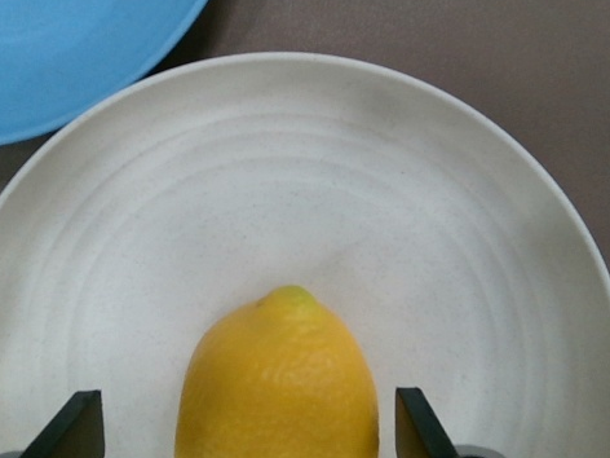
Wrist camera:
Q1. Sliding the blue plate at (13, 13) straight sideways out of the frame, which way is the shorter trip, right or left?
A1. Left

Q2. Say someone nudges the blue plate at (13, 13) straight away from the middle of the picture. Would it slide left or right?
A2. Left

